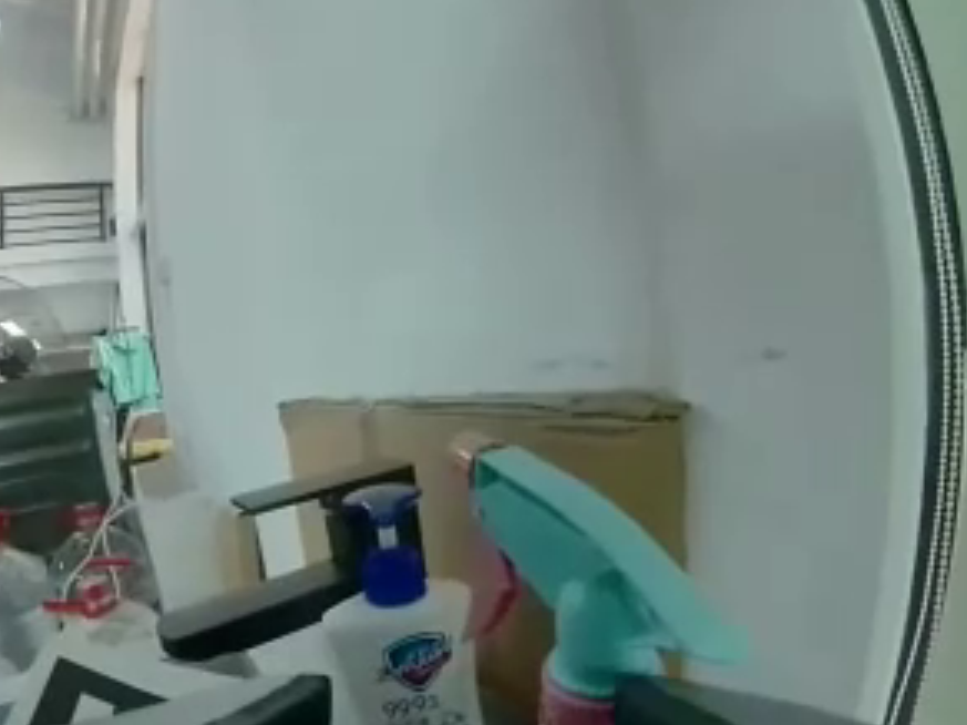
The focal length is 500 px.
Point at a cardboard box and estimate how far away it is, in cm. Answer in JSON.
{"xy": [619, 440], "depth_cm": 24.9}
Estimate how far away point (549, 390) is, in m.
0.32
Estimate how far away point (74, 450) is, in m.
1.14
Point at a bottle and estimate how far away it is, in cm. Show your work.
Location: (403, 660)
Edges: (323, 623), (468, 607)
Size in the image = sqrt((468 - 323)^2 + (623 - 607)^2) = 146 px
Physical size ≈ 7.1 cm
Depth = focal length * physical size / size in the image = 500 * 7.1 / 146 = 24.3 cm
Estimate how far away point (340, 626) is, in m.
0.22
